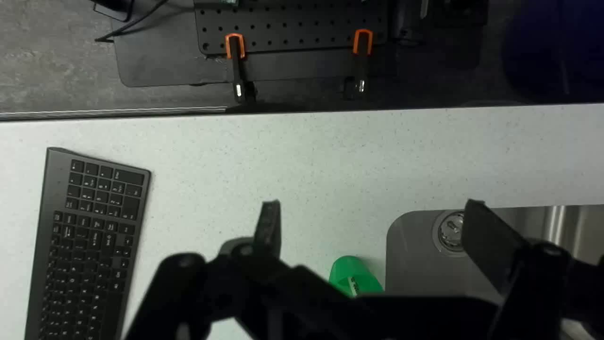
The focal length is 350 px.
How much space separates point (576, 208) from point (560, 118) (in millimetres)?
143

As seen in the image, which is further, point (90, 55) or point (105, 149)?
point (90, 55)

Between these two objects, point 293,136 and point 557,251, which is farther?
point 293,136

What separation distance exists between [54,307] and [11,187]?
0.630ft

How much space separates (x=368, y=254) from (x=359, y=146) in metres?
0.171

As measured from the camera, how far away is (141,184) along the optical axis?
49.7 cm

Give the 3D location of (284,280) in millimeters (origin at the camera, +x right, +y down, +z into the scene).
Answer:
(-5, 29, 93)

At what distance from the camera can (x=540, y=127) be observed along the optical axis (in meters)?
0.496

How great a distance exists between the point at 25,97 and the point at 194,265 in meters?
1.384

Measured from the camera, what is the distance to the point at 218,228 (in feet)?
1.714

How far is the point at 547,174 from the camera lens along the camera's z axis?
512 millimetres

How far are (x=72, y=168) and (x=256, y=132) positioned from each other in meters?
0.261

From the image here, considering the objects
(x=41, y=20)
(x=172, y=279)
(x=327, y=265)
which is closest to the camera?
(x=172, y=279)

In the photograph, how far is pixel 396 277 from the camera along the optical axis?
1.794ft

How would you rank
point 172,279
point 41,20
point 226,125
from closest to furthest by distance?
point 172,279 < point 226,125 < point 41,20

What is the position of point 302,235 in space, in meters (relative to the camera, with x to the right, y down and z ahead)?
(-0.001, 0.098, 0.528)

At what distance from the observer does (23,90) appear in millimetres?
1134

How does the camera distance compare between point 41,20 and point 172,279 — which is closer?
point 172,279

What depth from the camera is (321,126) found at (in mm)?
490

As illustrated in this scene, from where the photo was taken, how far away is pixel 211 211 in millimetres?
516

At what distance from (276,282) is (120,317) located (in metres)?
0.568

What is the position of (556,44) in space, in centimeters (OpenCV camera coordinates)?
(68.2, -34.4, 93.6)

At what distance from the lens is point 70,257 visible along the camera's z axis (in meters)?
0.513
